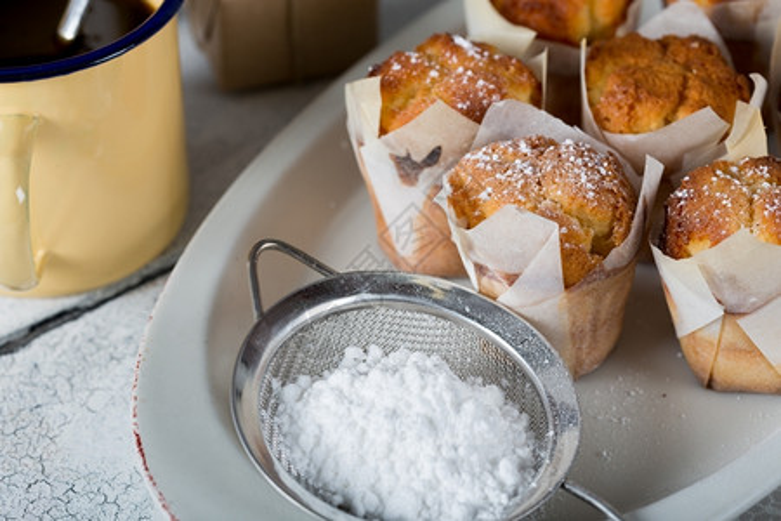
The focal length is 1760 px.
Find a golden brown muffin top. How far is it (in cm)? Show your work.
Location: (549, 193)
Edges: (457, 164), (630, 221)
Size in the image = √((630 − 457)² + (221 − 164)²) = 182 px
Real size ≈ 5.9 cm
Depth = focal length × real size / size in the image = 1760 × 5.9 / 182 = 57.1 cm
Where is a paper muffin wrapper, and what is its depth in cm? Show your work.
Location: (537, 254)
Edges: (498, 105), (592, 369)
Size in the image = √((592 − 498)² + (369 − 105)²) = 280 px
Real size ≈ 9.0 cm
Depth = focal length × real size / size in the image = 1760 × 9.0 / 280 = 56.6 cm
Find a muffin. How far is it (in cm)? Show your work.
Location: (426, 138)
Edges: (391, 261), (457, 35)
Size in the image = √((457 − 391)² + (261 − 35)²) = 235 px
Real size ≈ 8.0 cm
Depth = focal length × real size / size in the image = 1760 × 8.0 / 235 = 59.9 cm
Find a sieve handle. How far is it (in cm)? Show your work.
Location: (287, 252)
Edges: (250, 280), (308, 254)
Size in the image = √((308 − 250)² + (280 − 254)²) = 64 px
Real size ≈ 2.1 cm
Depth = focal length × real size / size in the image = 1760 × 2.1 / 64 = 57.8 cm
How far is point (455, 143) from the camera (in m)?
0.59
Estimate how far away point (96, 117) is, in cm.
57.0
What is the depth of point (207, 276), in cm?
58.8
